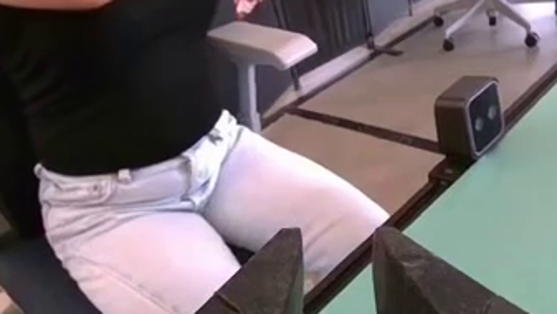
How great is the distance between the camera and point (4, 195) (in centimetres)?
70.8

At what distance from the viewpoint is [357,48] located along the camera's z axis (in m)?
2.680

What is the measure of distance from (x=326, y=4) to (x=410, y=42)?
20.45 inches

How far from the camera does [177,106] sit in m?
0.657

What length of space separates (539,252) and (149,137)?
0.471m

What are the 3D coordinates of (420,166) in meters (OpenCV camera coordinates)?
(0.469, 0.030, 1.750)

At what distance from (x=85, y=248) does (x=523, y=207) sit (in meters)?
0.524

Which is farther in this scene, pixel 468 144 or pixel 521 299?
pixel 468 144

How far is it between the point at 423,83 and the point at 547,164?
78.52 inches

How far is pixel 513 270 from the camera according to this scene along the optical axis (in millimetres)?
282

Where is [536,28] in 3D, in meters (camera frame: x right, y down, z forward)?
(1.193, -0.592, 2.438)

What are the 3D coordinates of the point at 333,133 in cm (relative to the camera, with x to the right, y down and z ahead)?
(21.6, -9.3, 210.6)

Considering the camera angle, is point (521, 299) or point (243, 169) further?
point (243, 169)

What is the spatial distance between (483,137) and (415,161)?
4.734 ft

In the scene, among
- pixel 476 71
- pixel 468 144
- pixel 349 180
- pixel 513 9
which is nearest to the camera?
pixel 468 144

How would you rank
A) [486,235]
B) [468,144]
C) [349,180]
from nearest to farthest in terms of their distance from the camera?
[486,235]
[468,144]
[349,180]

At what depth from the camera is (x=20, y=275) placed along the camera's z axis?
851mm

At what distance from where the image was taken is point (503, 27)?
8.503 feet

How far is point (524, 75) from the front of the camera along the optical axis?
210.1 centimetres

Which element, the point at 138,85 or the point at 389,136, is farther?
the point at 389,136

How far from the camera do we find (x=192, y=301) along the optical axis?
2.110ft

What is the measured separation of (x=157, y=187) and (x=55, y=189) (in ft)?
0.404

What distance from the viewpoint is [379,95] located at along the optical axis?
2287mm
